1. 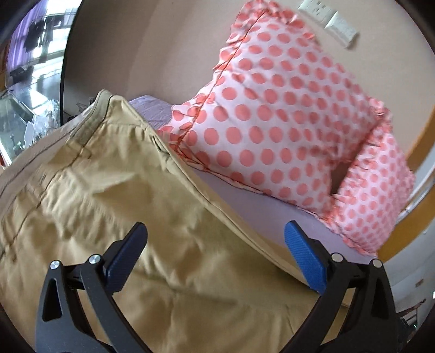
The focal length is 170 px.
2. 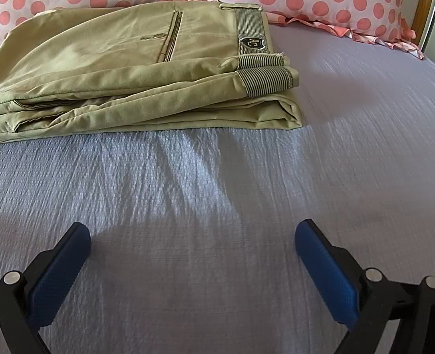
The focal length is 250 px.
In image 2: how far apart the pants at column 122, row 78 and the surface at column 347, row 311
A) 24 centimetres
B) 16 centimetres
B
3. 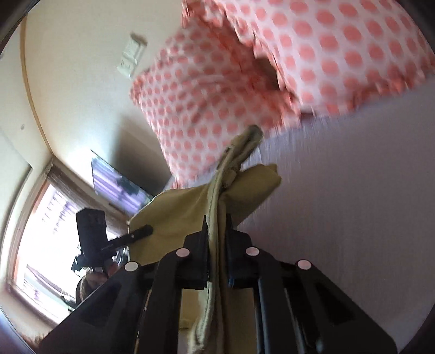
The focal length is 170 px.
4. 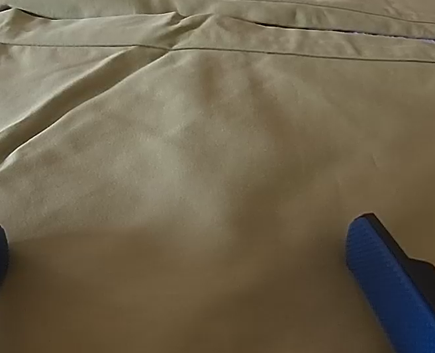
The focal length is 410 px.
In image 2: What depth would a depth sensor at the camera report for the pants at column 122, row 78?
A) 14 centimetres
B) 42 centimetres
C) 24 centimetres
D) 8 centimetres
A
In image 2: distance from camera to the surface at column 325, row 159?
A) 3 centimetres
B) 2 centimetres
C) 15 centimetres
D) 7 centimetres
C
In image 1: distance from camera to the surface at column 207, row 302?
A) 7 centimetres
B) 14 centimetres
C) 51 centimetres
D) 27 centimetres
B
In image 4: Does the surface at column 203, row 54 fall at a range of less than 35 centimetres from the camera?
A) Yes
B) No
A
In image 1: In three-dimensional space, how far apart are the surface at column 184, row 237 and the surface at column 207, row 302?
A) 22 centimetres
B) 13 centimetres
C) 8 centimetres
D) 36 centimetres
C
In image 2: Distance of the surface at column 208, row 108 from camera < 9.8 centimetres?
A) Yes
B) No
B
